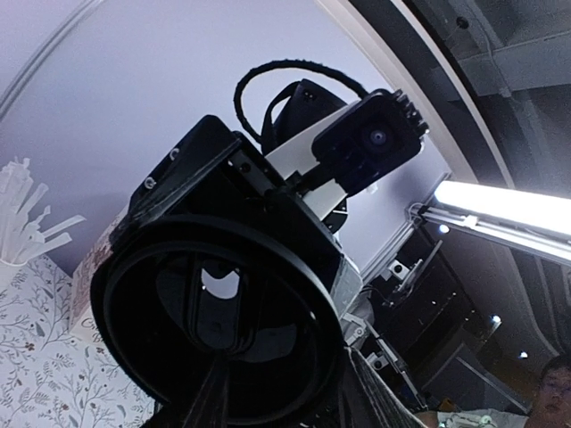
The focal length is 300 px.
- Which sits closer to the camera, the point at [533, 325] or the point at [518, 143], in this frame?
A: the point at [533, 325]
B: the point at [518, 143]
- B
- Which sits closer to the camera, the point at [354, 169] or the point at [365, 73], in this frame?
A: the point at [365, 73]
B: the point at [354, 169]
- B
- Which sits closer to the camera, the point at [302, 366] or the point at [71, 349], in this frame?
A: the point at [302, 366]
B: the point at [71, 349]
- A
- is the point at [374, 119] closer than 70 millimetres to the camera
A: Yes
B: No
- B
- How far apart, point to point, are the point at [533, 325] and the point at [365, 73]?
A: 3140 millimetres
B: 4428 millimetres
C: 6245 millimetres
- B
